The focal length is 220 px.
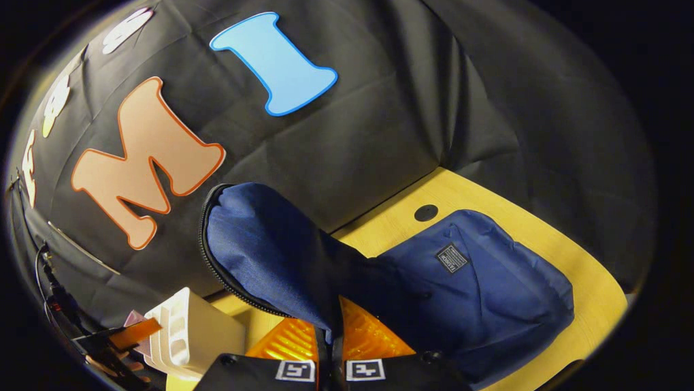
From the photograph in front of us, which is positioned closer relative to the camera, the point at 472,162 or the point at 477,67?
the point at 477,67

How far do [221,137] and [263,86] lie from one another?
0.130 metres

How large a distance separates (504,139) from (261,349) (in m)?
0.633

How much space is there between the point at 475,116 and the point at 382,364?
1.904 ft

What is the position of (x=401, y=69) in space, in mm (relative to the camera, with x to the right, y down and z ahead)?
(120, -306, 382)

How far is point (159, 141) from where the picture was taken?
284 millimetres

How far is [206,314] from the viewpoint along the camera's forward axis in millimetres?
319

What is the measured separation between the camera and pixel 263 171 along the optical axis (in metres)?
0.386

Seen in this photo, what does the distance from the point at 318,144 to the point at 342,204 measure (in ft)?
0.516

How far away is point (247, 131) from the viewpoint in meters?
0.349

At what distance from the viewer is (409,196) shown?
1.647 feet

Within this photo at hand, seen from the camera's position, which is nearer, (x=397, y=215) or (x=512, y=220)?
(x=512, y=220)

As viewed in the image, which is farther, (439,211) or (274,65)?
(439,211)

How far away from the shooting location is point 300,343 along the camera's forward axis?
0.076 metres

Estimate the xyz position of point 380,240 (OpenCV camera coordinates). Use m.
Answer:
(0.070, 0.103, 0.432)

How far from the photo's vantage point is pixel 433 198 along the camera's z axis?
0.457 meters

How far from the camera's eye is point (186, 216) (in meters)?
0.356
